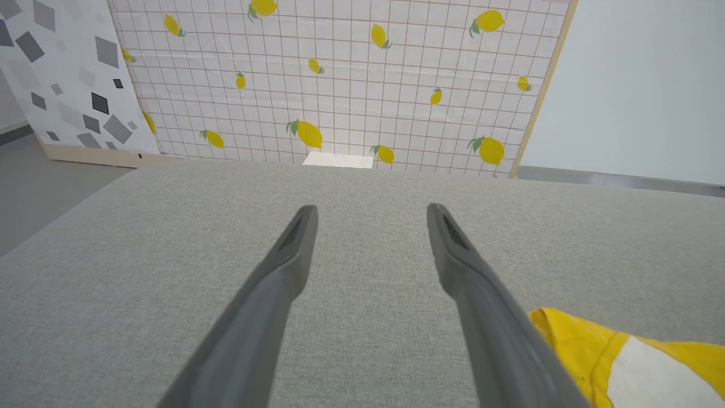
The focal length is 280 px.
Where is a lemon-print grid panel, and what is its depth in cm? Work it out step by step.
Pixel: (340, 74)
Edge pixels: (135, 88), (546, 88)
Size in the image = 546 - 135 = 411 px
Actual size ≈ 127.3 cm
Distance = focal length × actual size / size in the image = 280 × 127.3 / 411 = 86.7 cm
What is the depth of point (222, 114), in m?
0.905
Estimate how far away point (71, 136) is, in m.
1.030
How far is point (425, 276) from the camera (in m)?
0.233
